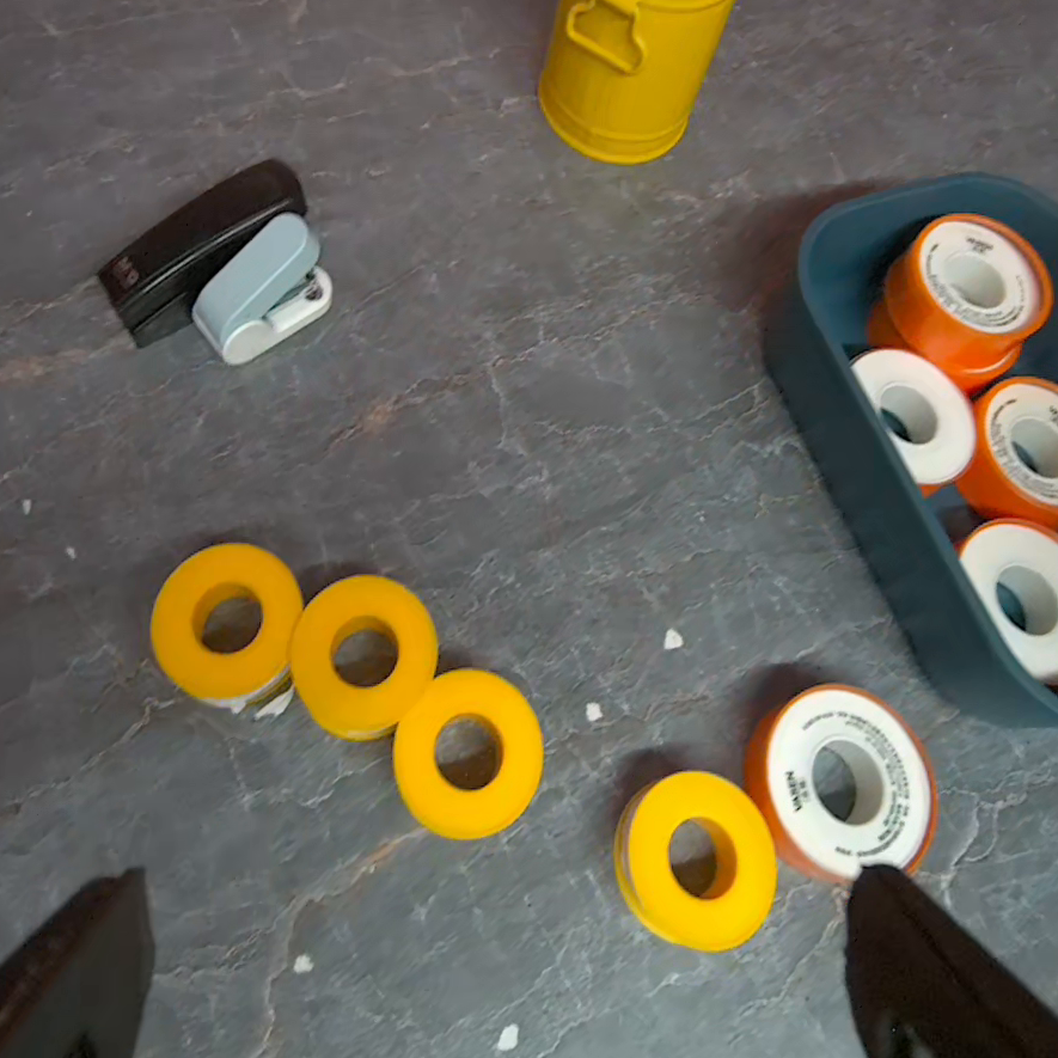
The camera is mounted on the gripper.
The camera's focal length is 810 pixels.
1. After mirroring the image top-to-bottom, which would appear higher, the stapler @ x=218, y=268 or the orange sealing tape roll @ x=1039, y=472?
The orange sealing tape roll.
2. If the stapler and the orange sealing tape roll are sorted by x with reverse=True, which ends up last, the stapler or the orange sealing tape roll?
The stapler.
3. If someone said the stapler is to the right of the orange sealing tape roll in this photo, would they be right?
No.
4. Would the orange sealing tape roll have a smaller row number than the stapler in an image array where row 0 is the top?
No.
